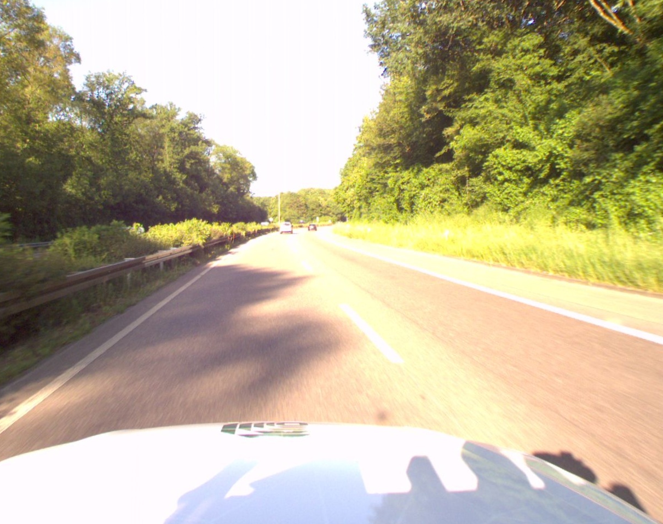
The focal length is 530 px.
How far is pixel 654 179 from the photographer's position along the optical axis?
17283 mm

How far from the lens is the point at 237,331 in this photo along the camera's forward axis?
298 inches

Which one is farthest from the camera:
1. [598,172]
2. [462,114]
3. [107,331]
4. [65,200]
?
[65,200]

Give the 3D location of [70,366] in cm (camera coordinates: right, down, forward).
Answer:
(-285, 112, 550)

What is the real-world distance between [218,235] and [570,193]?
18.6 metres

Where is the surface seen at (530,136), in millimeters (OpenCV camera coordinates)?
(8470, -5524, 24478)

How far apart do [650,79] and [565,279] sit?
9003mm

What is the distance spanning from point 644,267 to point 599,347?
6.96 meters

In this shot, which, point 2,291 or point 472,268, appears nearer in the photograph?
point 2,291

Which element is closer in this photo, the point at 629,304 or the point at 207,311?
the point at 207,311

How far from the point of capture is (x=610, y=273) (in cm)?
1388

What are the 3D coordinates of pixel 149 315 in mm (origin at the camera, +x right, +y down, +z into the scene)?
(-3157, 900, 8802)

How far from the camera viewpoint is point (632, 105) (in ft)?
62.1

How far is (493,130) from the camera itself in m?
28.2

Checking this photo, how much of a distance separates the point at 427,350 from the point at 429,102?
32463 mm

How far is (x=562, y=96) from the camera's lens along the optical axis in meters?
26.2

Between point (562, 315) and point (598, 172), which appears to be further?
point (598, 172)

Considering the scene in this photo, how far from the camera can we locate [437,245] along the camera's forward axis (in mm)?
27059

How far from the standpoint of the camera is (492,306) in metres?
10.0

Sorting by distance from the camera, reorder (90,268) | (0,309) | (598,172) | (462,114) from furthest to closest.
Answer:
(462,114) → (598,172) → (90,268) → (0,309)

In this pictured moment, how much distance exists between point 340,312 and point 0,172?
3682 cm

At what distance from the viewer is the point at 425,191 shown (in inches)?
1656

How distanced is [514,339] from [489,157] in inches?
904
